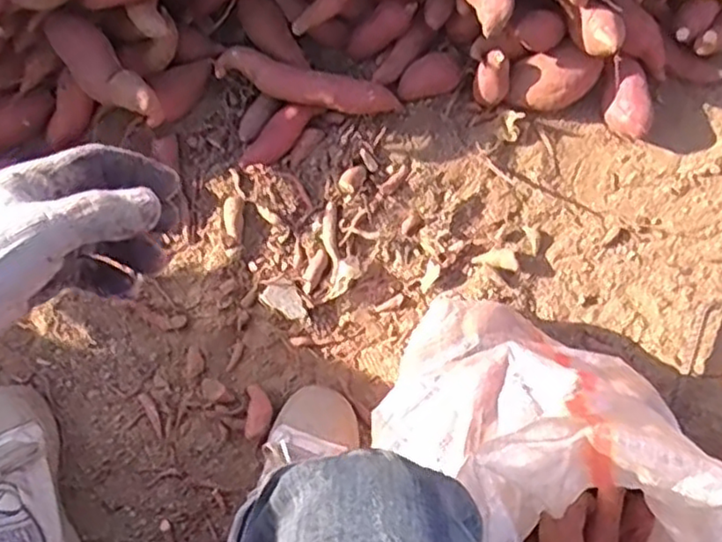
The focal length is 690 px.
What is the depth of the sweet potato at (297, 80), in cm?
81.9
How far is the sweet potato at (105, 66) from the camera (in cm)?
76.8
